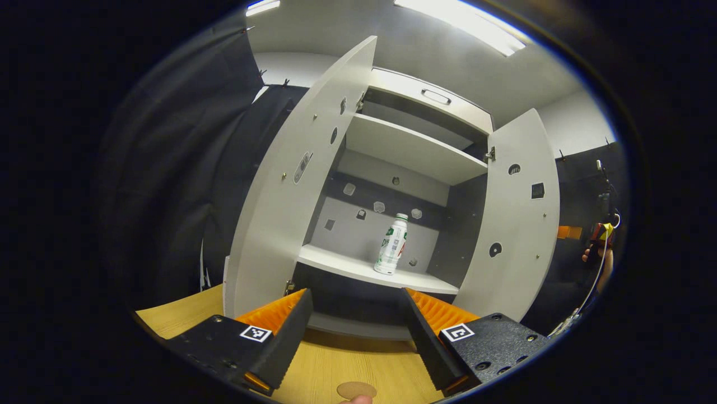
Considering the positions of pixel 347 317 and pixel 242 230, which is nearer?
pixel 242 230

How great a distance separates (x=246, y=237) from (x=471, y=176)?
2.358 feet

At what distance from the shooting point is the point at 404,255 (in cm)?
71.6

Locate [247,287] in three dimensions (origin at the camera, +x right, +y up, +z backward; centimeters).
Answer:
(-13.2, -11.1, -16.6)

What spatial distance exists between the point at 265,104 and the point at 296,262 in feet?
3.751

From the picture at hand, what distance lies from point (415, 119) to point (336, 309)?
85.6cm

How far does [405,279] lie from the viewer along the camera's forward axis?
19.58 inches

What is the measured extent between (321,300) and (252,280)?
466 mm

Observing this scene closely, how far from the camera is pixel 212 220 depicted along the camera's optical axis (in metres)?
0.727

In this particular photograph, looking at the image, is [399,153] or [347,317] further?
[399,153]

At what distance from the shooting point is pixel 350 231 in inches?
27.72

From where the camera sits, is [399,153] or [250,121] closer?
[399,153]

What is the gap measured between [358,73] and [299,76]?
1170 millimetres

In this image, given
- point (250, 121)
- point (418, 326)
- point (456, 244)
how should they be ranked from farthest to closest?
point (250, 121)
point (456, 244)
point (418, 326)

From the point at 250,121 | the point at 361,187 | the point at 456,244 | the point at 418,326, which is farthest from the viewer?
the point at 250,121

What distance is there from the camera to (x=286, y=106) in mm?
913

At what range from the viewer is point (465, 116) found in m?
0.497

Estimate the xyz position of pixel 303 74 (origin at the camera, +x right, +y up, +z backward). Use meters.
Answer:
(-0.428, 1.180, -1.011)

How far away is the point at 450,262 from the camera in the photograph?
0.557m

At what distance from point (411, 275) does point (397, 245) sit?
7.49 inches

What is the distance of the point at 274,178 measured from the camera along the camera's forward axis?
0.176m

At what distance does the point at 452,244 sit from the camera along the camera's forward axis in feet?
1.922

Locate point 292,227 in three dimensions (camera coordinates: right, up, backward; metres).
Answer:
(-0.111, -0.043, -0.294)
